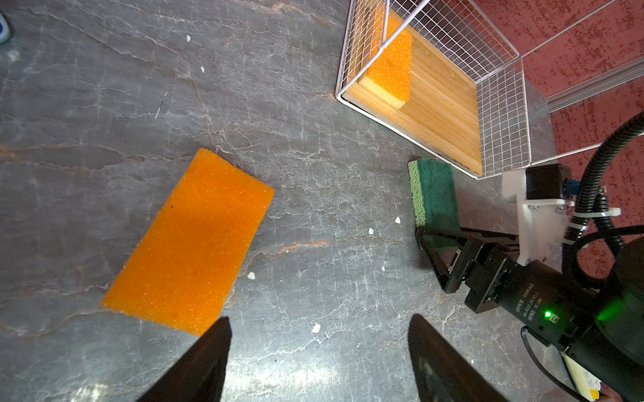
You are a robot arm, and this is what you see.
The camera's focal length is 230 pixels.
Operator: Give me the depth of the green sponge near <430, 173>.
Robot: 0.313 m
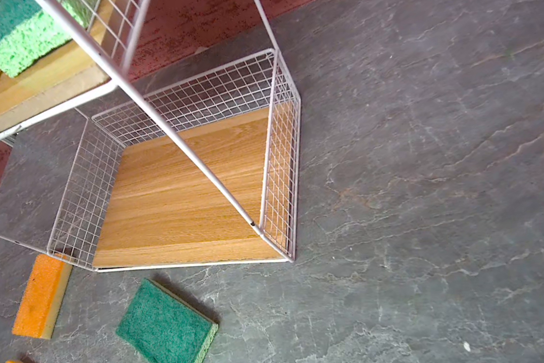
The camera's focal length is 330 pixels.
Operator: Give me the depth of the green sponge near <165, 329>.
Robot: 0.359 m
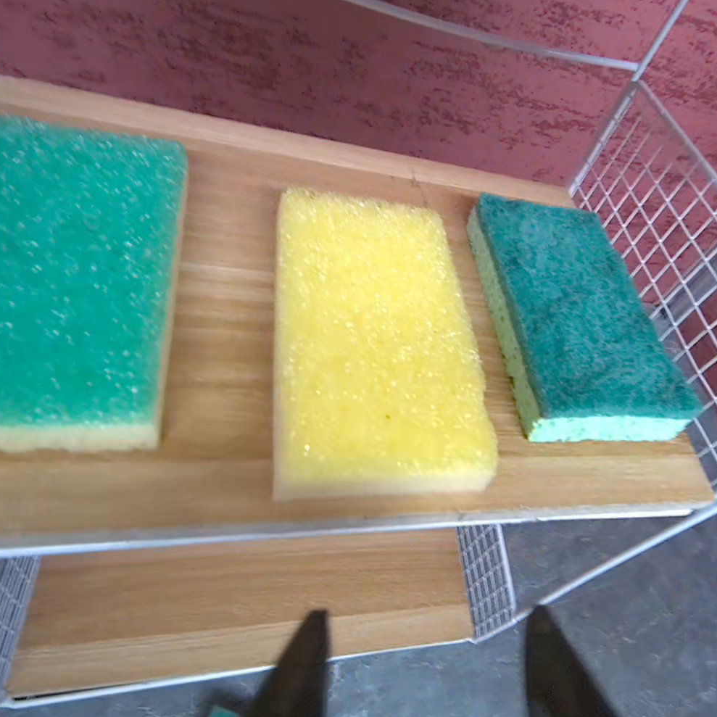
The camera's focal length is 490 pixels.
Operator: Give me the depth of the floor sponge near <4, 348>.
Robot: 0.127 m
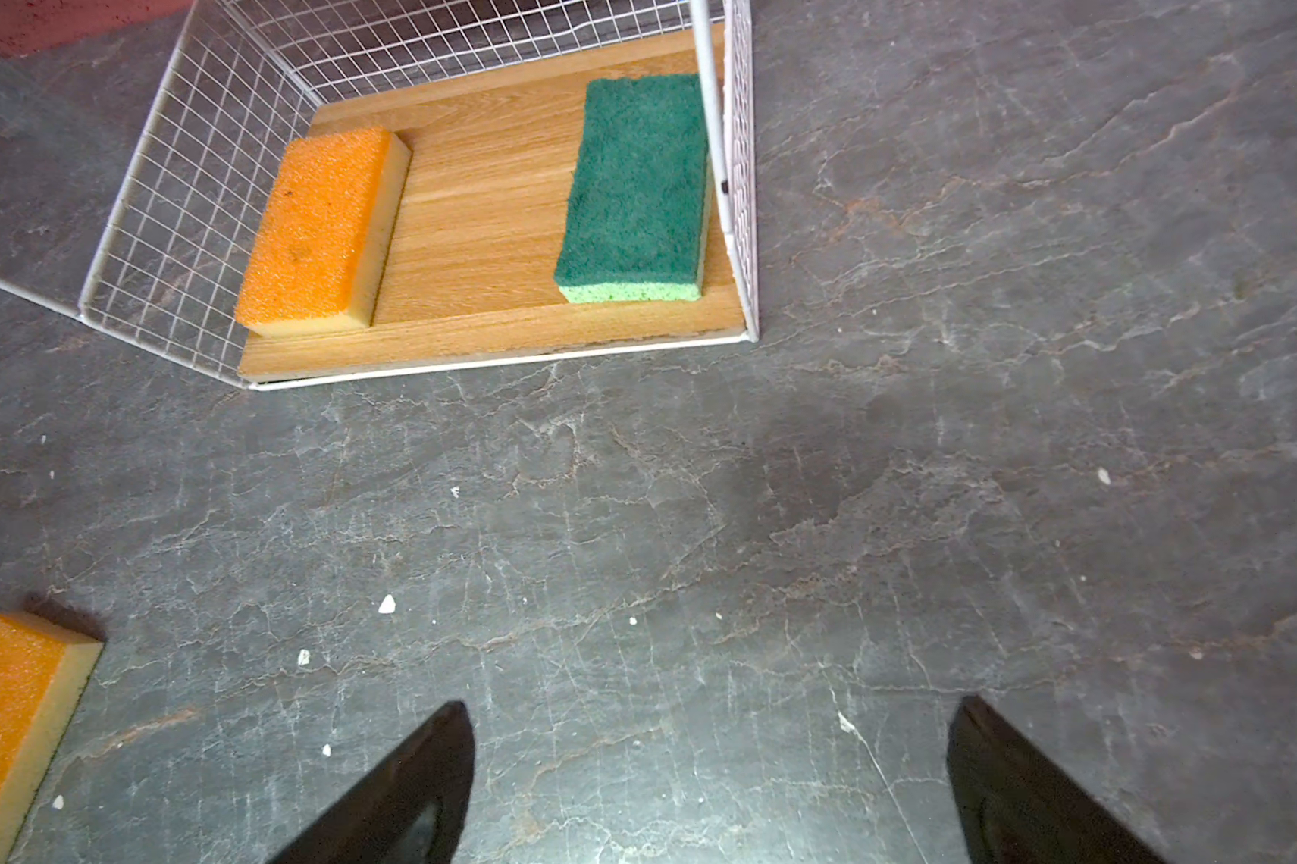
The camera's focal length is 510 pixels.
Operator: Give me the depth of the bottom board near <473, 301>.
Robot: 0.275 m
